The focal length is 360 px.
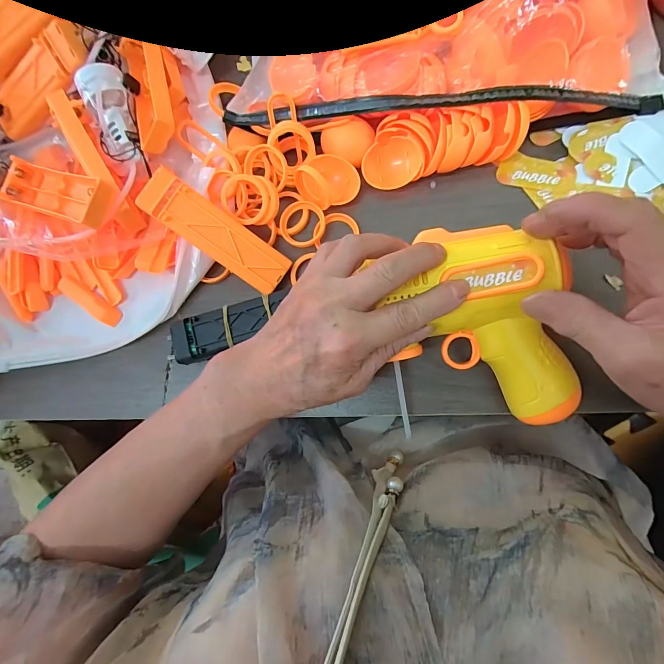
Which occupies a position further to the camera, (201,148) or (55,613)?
(201,148)

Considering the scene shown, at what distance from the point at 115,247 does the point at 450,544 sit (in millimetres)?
306

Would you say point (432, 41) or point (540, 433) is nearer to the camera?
point (432, 41)

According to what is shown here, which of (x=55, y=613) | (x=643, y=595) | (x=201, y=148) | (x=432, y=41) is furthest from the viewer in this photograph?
(x=201, y=148)

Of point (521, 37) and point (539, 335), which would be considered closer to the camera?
point (539, 335)

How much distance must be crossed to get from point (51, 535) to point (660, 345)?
0.34 meters

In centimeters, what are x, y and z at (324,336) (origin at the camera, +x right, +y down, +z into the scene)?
(-0.4, 0.2, 18.7)

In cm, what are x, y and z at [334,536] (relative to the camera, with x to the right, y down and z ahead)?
(0.1, 9.9, 17.6)

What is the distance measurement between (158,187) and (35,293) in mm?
156

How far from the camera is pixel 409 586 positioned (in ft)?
0.51

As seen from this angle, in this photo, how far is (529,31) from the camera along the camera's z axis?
0.795 ft

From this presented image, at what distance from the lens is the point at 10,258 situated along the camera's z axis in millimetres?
299

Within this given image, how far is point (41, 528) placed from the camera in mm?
223

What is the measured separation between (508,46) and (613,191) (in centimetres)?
12.3

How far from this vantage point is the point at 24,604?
7.63 inches

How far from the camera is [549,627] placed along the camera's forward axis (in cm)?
13.9

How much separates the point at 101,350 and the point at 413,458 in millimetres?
263

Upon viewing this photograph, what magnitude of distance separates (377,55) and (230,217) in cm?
15.1

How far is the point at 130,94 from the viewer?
281 millimetres

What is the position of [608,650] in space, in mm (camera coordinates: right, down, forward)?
(100, 116, 132)

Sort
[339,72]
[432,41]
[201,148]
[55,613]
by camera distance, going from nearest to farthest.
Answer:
[55,613] < [432,41] < [339,72] < [201,148]

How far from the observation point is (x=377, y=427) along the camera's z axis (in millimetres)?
283

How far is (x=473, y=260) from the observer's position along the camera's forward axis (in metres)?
0.21
